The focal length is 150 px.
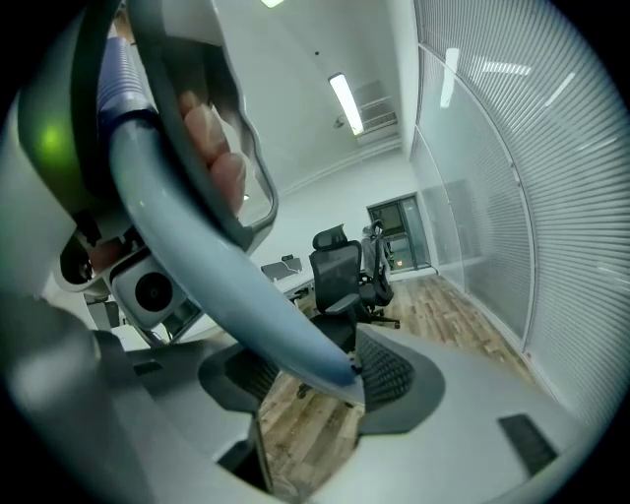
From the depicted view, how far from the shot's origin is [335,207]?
3.824 meters

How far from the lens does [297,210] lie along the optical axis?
4.264m

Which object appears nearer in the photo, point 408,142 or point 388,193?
point 408,142

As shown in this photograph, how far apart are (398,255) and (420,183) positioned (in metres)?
1.860

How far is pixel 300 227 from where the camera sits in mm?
4322

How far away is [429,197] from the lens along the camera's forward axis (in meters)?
2.312

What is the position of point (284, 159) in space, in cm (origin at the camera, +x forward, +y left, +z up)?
(344.5, 86.3, 245.3)

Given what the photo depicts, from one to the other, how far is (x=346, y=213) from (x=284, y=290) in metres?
2.944

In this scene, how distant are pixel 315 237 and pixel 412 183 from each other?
3.100m

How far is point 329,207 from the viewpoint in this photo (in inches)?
153.03

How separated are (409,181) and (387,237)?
149.6 centimetres

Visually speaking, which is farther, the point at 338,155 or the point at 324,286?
the point at 338,155

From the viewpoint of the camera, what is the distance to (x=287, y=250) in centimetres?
462.9

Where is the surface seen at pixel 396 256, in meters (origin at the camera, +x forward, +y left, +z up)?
(3.693, -2.062, -0.051)

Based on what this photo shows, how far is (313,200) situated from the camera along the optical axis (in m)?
4.015

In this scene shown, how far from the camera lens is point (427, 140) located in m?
1.489

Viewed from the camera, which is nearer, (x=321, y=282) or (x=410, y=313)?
(x=321, y=282)
